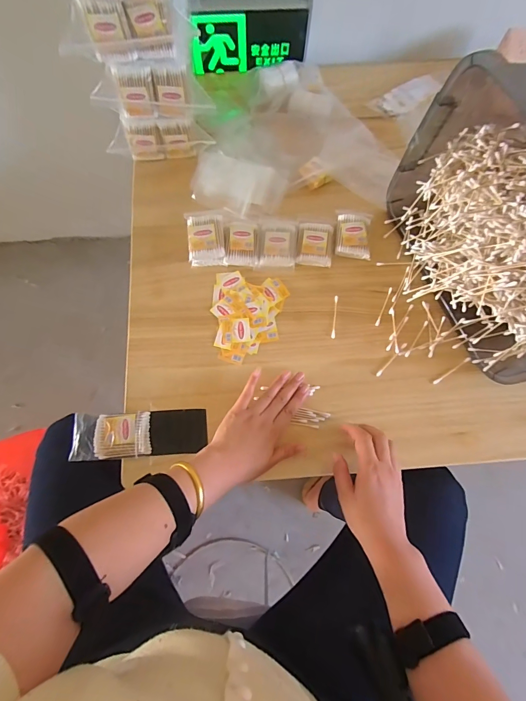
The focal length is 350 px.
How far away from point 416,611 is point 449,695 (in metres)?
0.06

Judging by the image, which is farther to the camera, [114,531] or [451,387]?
[451,387]

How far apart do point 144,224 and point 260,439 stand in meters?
0.41

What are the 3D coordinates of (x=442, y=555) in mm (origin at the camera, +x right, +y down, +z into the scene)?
(241, 276, 473)

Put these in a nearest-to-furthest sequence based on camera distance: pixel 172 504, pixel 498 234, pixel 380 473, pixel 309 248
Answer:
pixel 172 504 < pixel 380 473 < pixel 498 234 < pixel 309 248

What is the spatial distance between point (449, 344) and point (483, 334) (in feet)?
0.16

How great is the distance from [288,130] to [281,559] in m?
0.97

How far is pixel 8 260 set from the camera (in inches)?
42.86

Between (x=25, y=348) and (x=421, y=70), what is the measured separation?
1.18 meters

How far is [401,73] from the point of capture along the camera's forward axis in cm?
66.4

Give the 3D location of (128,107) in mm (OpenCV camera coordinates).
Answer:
(-214, -388, 562)

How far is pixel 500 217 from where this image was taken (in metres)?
0.45

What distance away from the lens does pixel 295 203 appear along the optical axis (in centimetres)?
60.1

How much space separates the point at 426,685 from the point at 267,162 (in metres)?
0.70

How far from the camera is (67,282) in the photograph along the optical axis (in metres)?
1.08

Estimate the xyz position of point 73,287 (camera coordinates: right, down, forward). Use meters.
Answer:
(-0.578, -0.194, 1.074)

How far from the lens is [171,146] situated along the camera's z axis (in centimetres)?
61.7

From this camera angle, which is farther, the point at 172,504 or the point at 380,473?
the point at 380,473

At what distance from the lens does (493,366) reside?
50.7cm

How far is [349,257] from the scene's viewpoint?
1.885ft

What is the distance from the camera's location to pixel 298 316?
0.56 m

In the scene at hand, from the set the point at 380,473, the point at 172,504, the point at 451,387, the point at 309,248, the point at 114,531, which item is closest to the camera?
the point at 114,531

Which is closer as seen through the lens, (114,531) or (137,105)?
(114,531)
